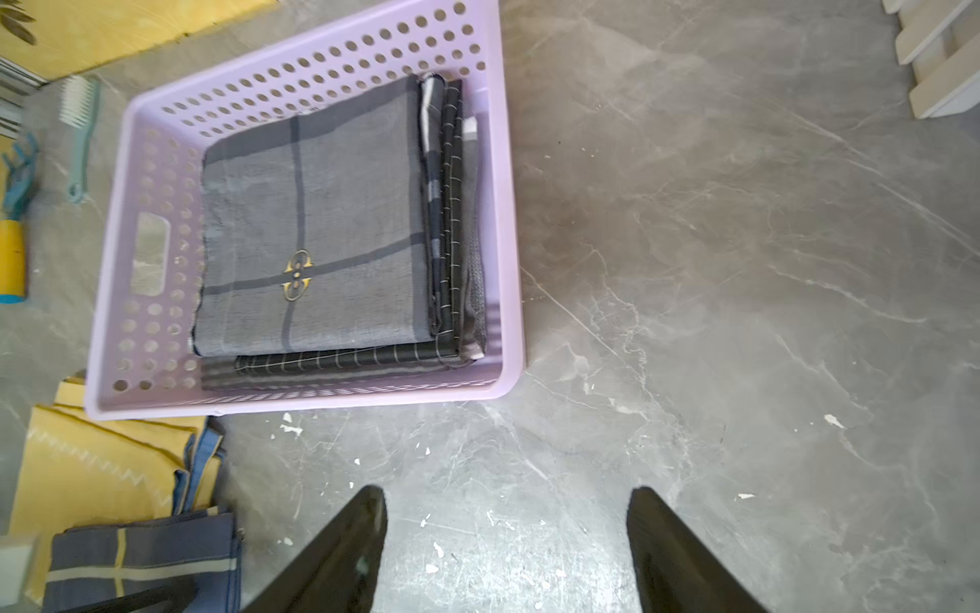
Please give the horizontal and the vertical move that line up the jaws with the basket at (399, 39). Measure in cm. Round it.
left by 8, up by 14
left/right distance from the fingertips to the cloth at (314, 207)
Measure in cm. Round it.
left by 15
quick one: wrist camera frame, up or down for the fingers to point at the cloth at (314, 207)
up
how far in front of the tool tip is the basket, along the approach
Measure in cm. Round it. Just the number.
26
How much farther forward along the gripper's pointing direction is the cloth at (314, 207) than the fingertips? Measure in cm. Round it. Just the number.
21
